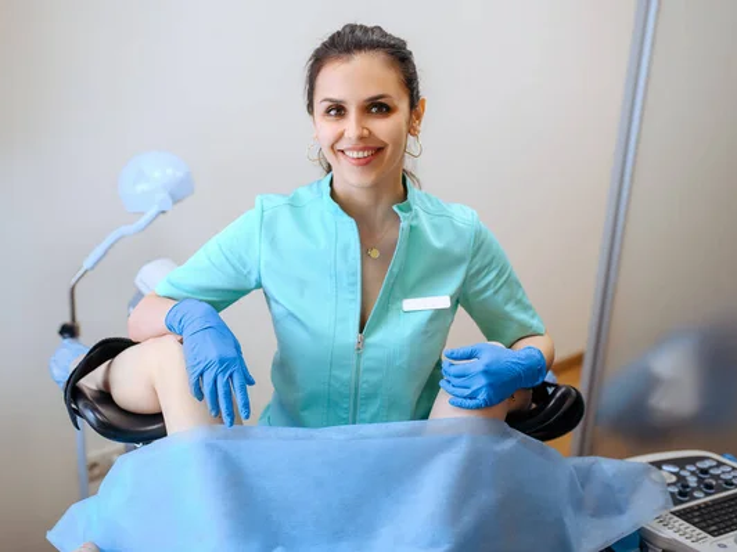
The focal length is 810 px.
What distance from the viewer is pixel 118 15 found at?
5.68ft

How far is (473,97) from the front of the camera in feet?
8.52

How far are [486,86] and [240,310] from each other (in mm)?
1123

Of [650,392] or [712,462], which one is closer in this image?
[712,462]

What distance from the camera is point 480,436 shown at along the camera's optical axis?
1103mm

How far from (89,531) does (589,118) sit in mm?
2603

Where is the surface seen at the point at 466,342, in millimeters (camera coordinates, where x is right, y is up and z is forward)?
(346, -236, 2869)

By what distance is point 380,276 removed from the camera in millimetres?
1304

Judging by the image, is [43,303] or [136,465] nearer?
[136,465]

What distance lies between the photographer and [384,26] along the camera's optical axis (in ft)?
7.38

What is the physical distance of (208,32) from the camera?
74.4 inches

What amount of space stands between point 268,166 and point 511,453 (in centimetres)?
119

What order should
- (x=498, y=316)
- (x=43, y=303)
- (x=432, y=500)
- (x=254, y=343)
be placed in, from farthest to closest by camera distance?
(x=254, y=343) > (x=43, y=303) > (x=498, y=316) > (x=432, y=500)

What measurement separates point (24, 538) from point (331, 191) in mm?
1237

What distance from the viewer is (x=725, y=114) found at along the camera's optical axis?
5.74ft

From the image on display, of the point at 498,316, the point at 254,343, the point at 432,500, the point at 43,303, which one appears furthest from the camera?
the point at 254,343

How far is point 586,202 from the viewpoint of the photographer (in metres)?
3.32

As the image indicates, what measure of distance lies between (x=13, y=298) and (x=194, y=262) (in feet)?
2.21

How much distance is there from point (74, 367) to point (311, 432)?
40cm

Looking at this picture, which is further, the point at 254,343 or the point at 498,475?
the point at 254,343

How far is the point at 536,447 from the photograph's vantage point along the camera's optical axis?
1.17 m

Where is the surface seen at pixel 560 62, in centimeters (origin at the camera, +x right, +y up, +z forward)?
(68, 76, 289)

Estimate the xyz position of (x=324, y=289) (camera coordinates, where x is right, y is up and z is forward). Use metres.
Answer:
(-0.07, -0.02, 1.28)
